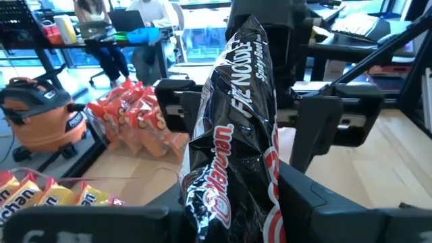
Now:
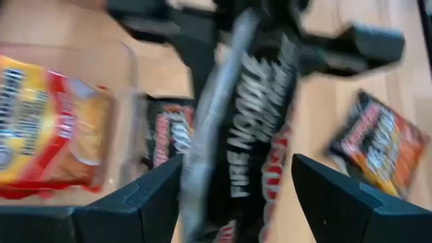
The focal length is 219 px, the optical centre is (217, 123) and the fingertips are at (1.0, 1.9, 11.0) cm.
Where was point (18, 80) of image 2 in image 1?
[91, 202]
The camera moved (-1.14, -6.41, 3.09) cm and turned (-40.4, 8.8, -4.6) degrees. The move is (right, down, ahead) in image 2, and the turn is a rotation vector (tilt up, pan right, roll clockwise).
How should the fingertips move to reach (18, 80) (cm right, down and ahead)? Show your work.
Same point in image 1: (91, 202)
Lens distortion: small
With the camera's turn undone = (91, 202) rotated by (40.4, -8.8, 4.6) degrees = (37, 27)
Disparity in y = 27 - 80 = -53 px
Pixels from centre = 27 - 123 = -96 px
Depth = (focal length * move down - pixels from centre * move ahead) / disparity = (219 * (-6.41) - (-96) * 3.09) / (-53) = (-1403.79 - (-296.64)) / (-53) = -1107.15 / (-53) = 20.9 cm
Right of the camera ~ -19.3 cm
Down from the camera ~ -4.2 cm
From the fingertips = (right, down, depth) - fingertips = (-19.3, -4.2, 20.9) - (1.0, 1.9, 11.0) = (-20.3, -6.1, 9.9) cm
Between the fingers? no
